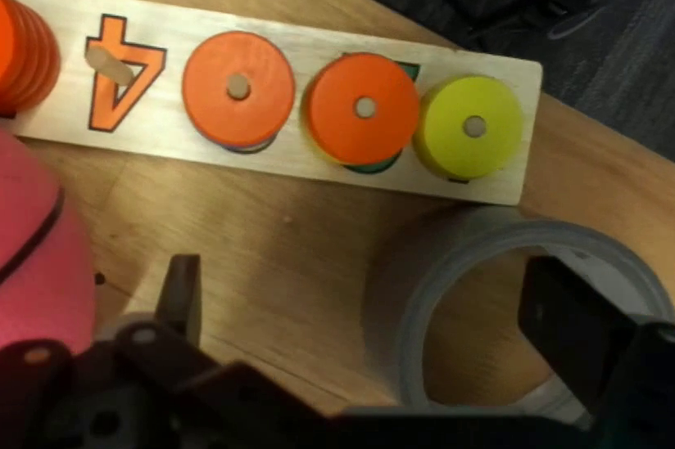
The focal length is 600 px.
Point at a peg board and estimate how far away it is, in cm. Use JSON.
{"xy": [143, 125], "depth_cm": 21.3}
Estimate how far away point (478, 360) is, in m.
0.238
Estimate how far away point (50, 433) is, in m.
0.095
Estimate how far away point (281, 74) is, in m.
0.192
